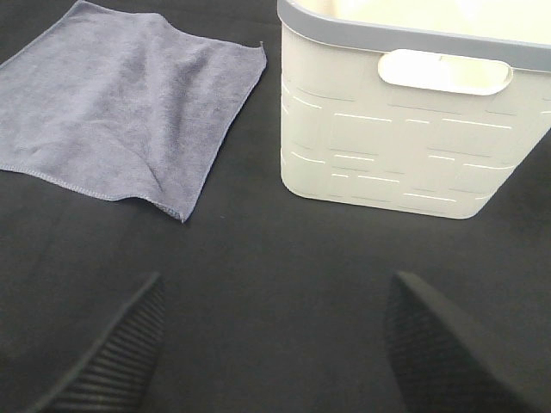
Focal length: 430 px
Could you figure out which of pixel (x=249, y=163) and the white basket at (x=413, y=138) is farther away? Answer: Pixel (x=249, y=163).
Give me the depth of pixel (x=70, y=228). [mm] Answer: About 407 millimeters.
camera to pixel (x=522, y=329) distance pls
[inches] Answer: About 14.8 inches.
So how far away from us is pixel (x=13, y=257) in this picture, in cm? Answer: About 38.4 centimeters.
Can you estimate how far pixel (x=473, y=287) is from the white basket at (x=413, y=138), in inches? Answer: About 6.0 inches.
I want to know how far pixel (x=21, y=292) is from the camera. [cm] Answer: About 36.5 centimeters.
